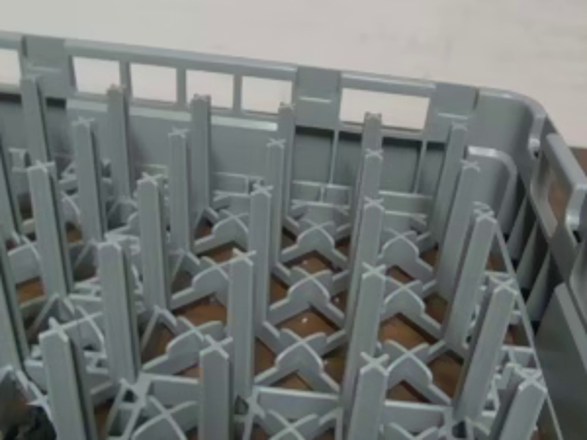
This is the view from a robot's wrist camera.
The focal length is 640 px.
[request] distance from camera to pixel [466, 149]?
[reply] Roughly 43.0 cm from the viewpoint.
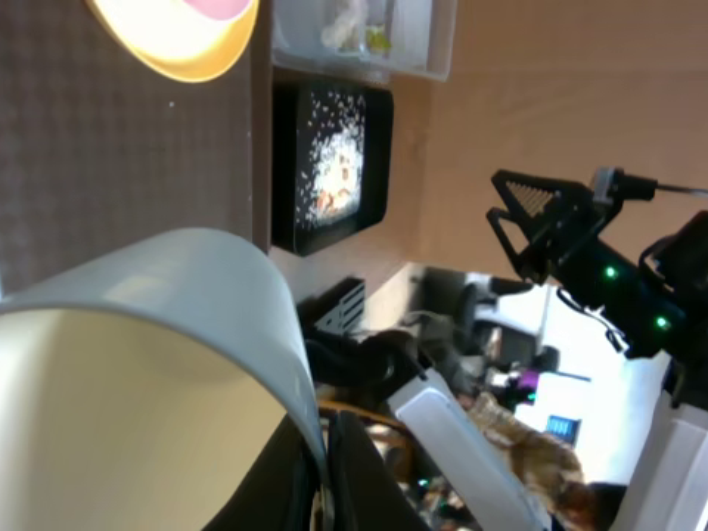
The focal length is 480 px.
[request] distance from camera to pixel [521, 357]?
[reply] Roughly 394.5 cm from the viewpoint.
